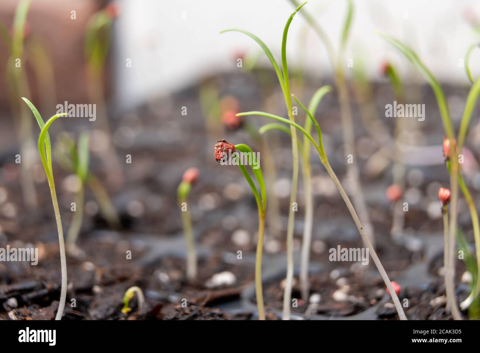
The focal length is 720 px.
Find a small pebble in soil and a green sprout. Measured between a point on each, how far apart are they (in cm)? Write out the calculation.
Small pebble in soil: at (221, 280), depth ≈ 17.3 cm
Green sprout: at (48, 172), depth ≈ 13.3 cm
Difference across the image ≈ 4.0 cm
Depth difference = 17.3 − 13.3 = 4.0 cm
Distance = √(difference across the image² + depth difference²) = √(4.0² + 4.0²) = 5.7 cm
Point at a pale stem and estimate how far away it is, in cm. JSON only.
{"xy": [351, 151], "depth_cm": 18.0}
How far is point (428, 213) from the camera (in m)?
0.20
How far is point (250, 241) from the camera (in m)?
0.20
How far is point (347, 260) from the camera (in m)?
0.18
